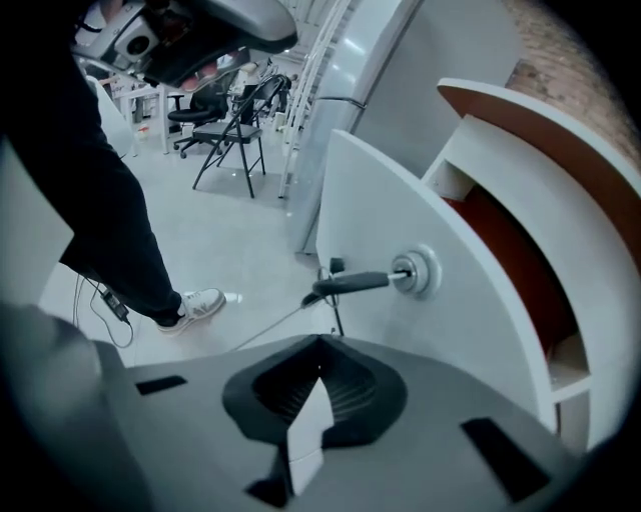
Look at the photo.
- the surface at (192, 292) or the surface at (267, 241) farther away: the surface at (267, 241)
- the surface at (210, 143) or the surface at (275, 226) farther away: the surface at (210, 143)
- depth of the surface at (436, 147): 41 cm
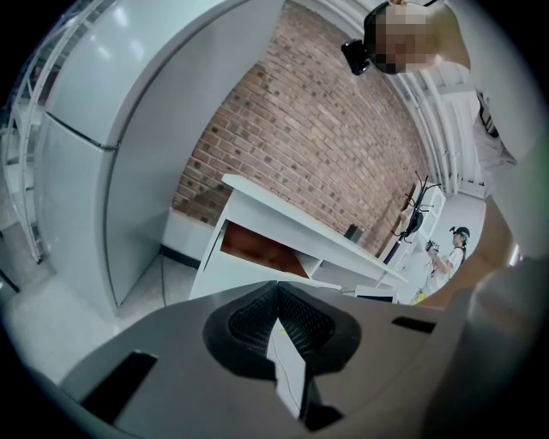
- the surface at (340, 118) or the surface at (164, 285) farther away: the surface at (340, 118)
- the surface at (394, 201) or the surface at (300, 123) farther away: the surface at (394, 201)
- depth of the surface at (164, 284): 57 cm
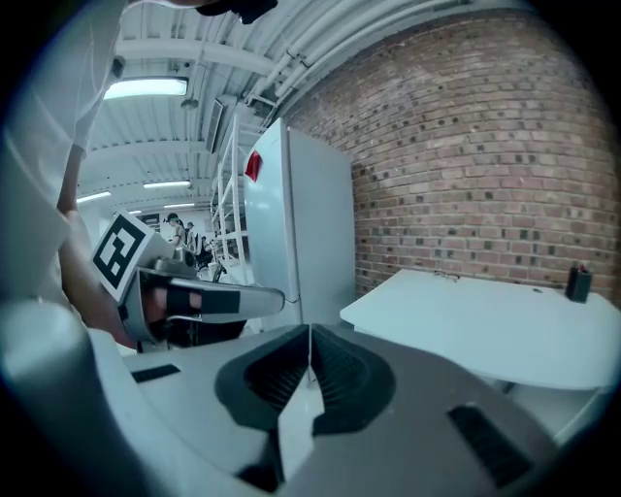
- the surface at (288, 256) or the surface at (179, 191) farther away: the surface at (179, 191)
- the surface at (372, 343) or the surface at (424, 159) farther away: the surface at (424, 159)
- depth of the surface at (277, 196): 60 cm
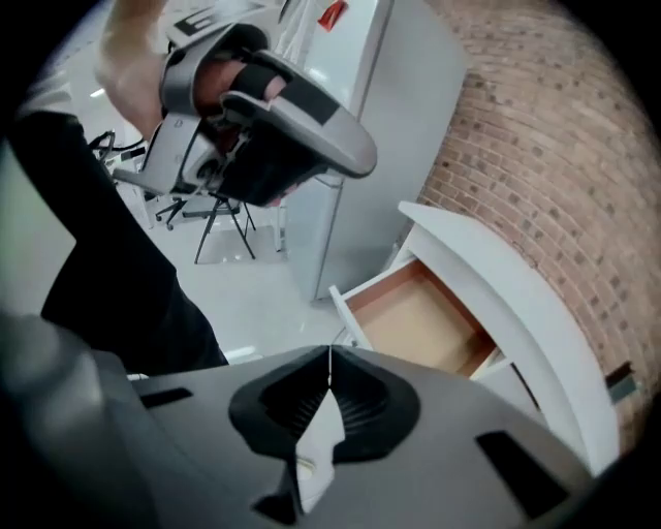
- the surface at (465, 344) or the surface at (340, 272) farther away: the surface at (340, 272)
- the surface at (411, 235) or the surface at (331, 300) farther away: the surface at (331, 300)
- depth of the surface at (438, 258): 27 cm
